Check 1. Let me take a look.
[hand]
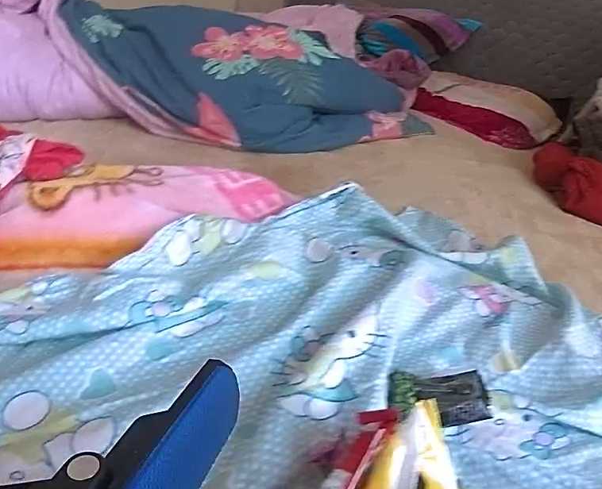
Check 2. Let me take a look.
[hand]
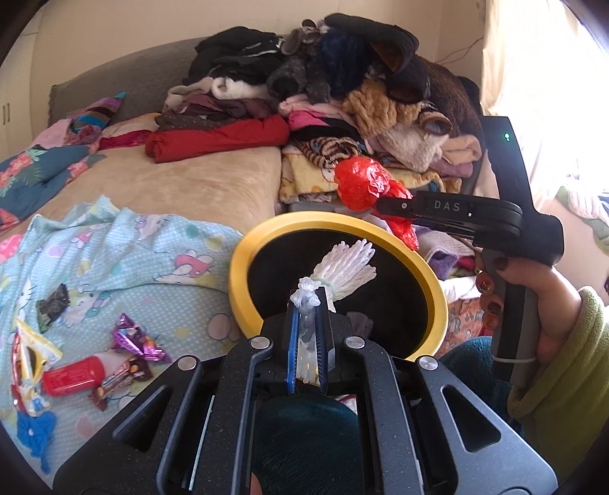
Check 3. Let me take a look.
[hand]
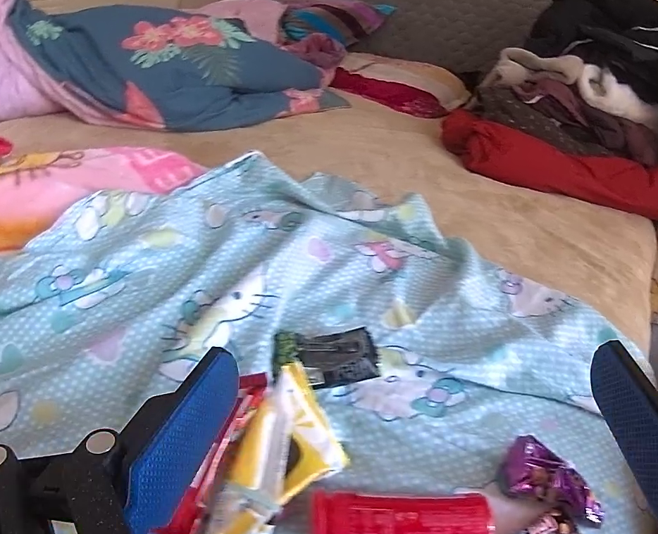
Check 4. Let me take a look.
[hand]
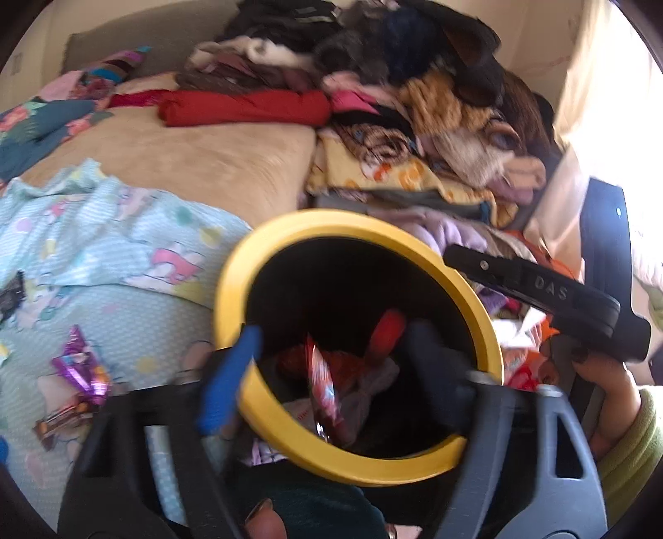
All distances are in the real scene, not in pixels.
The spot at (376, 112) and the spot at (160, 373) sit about 80.9 centimetres from each other.
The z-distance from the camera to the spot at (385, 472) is 10.7 centimetres.
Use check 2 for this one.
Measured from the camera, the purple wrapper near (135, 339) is 16.8 centimetres away.
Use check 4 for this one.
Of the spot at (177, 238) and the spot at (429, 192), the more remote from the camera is the spot at (429, 192).
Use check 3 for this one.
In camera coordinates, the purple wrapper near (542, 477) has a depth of 22.0 centimetres.
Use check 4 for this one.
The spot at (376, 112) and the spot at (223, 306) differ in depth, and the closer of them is the spot at (223, 306).
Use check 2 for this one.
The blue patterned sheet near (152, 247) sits 29.4 centimetres from the camera.
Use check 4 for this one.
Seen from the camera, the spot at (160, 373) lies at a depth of 14.6 centimetres.
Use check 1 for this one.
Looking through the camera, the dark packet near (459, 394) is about 31.8 centimetres away.
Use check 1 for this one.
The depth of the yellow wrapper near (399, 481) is 23.7 centimetres.
